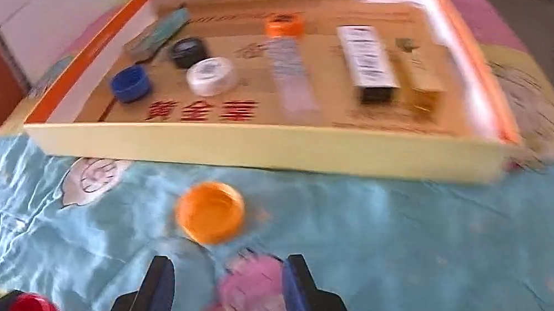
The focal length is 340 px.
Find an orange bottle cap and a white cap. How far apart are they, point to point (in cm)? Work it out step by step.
Orange bottle cap: at (211, 208), depth ≈ 16.8 cm
White cap: at (213, 75), depth ≈ 22.3 cm
Offset in the image plane ≈ 8.4 cm
Depth offset = 22.3 − 16.8 = 5.5 cm
Total distance = √(offset in the image plane² + depth offset²) = √(8.4² + 5.5²) = 10.0 cm
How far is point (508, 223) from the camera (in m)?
0.131
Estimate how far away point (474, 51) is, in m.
0.168
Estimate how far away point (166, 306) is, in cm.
10.9
